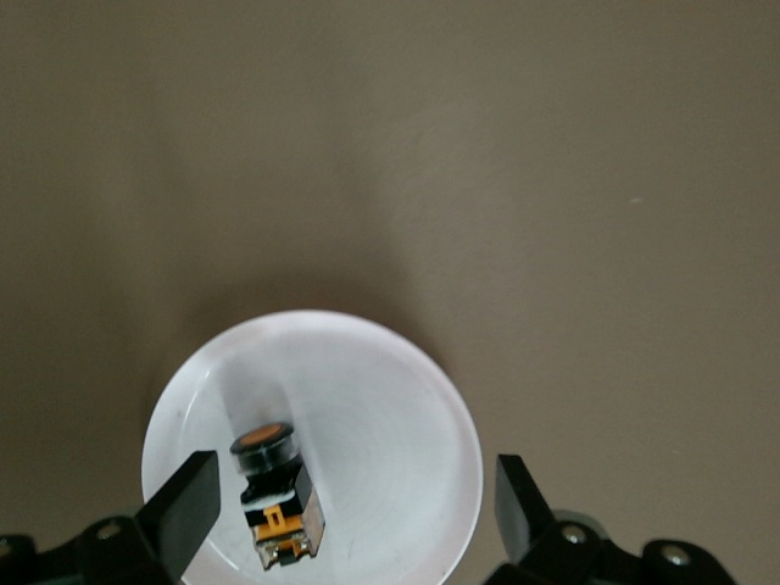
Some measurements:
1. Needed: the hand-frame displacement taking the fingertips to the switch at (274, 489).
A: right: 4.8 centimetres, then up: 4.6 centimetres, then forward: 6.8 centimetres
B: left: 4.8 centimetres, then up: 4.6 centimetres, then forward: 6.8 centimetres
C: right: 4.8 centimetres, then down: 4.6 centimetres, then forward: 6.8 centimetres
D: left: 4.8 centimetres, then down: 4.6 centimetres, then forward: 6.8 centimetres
D
